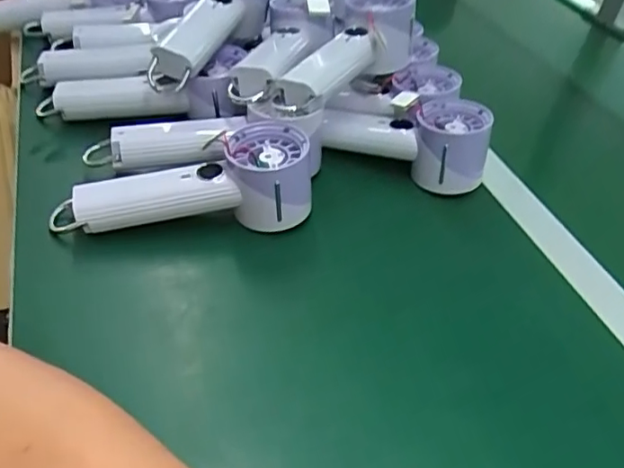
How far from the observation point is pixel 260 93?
0.458 metres

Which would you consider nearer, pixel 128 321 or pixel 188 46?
pixel 128 321

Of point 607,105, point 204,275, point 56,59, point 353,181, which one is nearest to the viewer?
point 204,275

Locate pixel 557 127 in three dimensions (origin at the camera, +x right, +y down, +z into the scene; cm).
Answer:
(44.2, -19.1, 106.0)

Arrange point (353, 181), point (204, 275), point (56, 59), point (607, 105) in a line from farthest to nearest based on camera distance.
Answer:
point (607, 105) > point (56, 59) > point (353, 181) > point (204, 275)

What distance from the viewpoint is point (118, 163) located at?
46.2 cm

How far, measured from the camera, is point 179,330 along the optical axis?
1.190ft

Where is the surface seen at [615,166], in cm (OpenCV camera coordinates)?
(55.1, -12.2, 106.5)

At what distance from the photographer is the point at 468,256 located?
0.480m

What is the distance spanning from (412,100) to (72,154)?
293mm

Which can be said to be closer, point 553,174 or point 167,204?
point 167,204

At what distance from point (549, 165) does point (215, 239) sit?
2.797ft

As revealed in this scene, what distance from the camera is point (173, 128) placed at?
482 millimetres

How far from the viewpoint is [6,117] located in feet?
1.893

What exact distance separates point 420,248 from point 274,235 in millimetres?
118

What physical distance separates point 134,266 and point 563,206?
0.955m

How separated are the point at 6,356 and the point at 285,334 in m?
0.171

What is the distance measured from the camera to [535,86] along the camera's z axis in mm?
1140

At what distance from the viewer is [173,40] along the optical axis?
541 mm

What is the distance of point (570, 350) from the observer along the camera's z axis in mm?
436

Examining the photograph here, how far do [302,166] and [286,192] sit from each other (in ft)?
0.073

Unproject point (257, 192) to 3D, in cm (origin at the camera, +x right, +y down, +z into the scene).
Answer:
(-3.9, -3.0, 41.8)

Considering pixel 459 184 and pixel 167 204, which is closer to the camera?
pixel 167 204
